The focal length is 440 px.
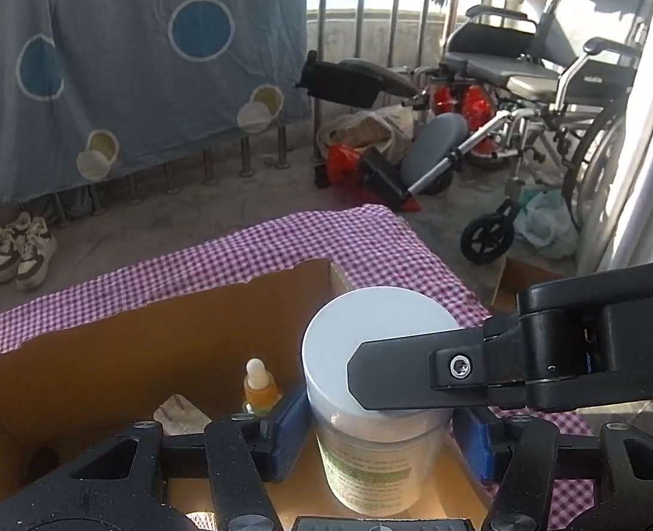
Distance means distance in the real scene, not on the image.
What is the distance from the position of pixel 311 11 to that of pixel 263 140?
0.507 meters

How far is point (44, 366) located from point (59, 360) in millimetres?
15

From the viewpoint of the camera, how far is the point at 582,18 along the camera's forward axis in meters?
1.139

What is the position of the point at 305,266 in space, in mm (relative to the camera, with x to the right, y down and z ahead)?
(-14, 1, 308)

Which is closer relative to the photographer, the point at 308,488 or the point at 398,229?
the point at 308,488

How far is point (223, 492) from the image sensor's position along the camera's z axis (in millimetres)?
72

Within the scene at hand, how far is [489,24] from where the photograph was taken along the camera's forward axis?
1.309 meters

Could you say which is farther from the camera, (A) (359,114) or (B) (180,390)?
(A) (359,114)

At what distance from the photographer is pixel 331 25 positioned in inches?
55.94

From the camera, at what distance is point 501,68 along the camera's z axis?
1.090 meters

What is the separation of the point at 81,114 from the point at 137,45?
0.875ft

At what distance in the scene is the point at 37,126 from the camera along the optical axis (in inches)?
44.29

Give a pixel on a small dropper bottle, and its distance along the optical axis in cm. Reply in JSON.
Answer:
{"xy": [260, 388], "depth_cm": 23.8}

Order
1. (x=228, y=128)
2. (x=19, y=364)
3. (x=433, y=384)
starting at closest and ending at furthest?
1. (x=433, y=384)
2. (x=19, y=364)
3. (x=228, y=128)

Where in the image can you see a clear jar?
(376, 466)

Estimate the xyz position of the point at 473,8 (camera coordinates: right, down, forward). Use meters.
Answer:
(0.445, -0.844, 1.216)

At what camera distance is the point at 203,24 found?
47.43 inches

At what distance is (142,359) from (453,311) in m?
0.275

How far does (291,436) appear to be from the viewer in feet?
0.375

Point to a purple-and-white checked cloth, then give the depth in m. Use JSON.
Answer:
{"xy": [275, 252], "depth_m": 0.477}

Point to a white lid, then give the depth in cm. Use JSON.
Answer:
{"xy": [358, 329], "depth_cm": 13.3}
